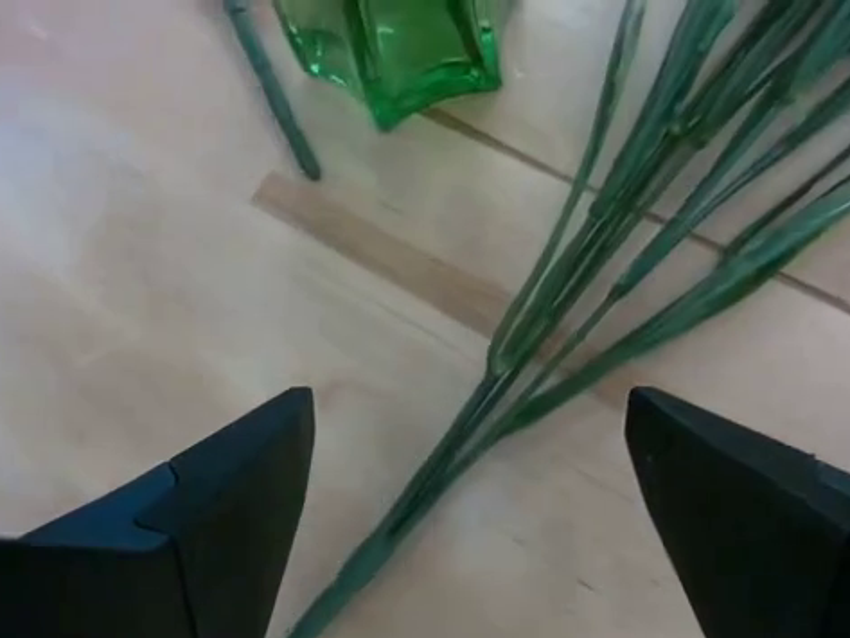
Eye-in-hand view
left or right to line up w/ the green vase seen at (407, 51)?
Hmm, left.

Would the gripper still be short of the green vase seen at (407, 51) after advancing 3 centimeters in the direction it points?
yes

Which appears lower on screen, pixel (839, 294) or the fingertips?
The fingertips are lower in the 2D image.

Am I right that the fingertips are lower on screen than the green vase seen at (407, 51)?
Yes.

